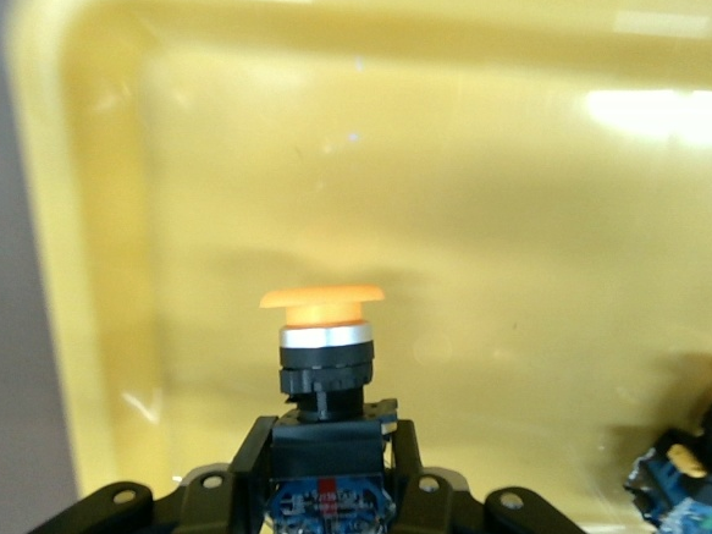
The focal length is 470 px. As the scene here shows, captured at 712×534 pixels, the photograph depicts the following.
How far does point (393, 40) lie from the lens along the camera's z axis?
6.12 inches

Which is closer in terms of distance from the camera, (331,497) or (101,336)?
(331,497)

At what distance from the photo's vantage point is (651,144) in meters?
0.17

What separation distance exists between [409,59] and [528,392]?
14.2 centimetres

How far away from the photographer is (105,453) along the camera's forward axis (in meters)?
0.18

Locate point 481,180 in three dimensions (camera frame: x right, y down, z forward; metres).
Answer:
(0.046, -0.032, 0.173)

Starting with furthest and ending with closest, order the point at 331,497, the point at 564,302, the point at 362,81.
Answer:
the point at 564,302 > the point at 362,81 > the point at 331,497

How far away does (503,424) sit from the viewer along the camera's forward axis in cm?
20.6

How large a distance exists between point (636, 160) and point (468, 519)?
13.8 centimetres

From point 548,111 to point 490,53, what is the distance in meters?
0.03

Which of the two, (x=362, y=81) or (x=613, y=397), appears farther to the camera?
(x=613, y=397)

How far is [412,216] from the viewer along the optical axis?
0.582 ft

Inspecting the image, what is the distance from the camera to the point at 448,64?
0.526ft

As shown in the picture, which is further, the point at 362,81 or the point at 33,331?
the point at 33,331

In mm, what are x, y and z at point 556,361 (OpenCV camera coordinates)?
(84, 39, 195)

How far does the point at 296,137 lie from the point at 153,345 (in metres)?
0.10

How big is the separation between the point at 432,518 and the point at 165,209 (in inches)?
5.50

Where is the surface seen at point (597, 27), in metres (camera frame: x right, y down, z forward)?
(0.077, -0.077, 0.149)

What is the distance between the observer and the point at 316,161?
17.2 cm

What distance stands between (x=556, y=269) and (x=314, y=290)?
9.6 cm

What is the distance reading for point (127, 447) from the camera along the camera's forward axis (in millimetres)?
187

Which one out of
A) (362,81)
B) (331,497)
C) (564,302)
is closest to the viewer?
(331,497)

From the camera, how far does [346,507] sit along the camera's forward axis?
137 mm
